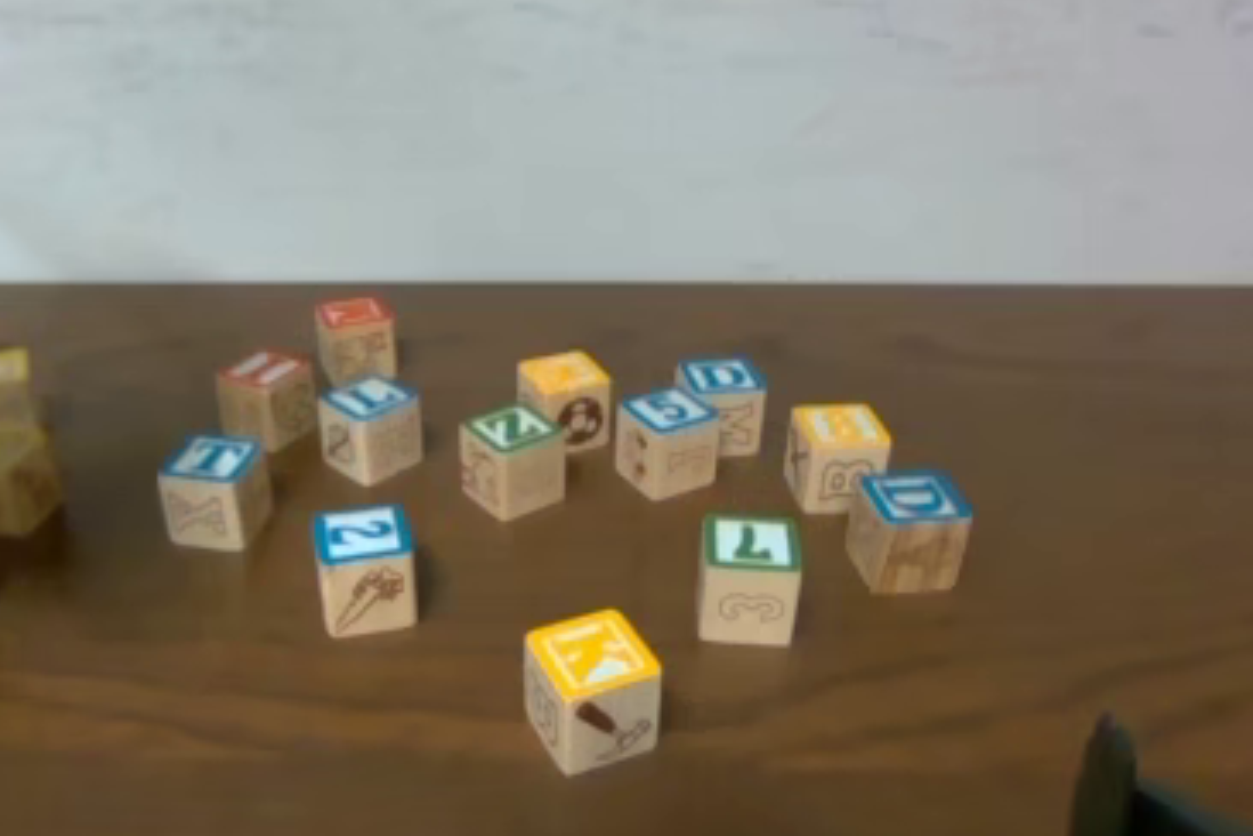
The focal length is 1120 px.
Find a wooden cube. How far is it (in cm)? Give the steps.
Pixel: (593, 676)
Opposite edges: (574, 621), (615, 763)
Apparent span = √((615 − 574)² + (763 − 621)²) = 148 px
Physical span ≈ 4.1 cm
Depth = focal length × physical span ÷ apparent span = 1120 × 4.1 ÷ 148 = 31.0 cm
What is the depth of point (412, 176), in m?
0.586
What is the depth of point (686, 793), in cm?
30.7
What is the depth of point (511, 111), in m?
0.565
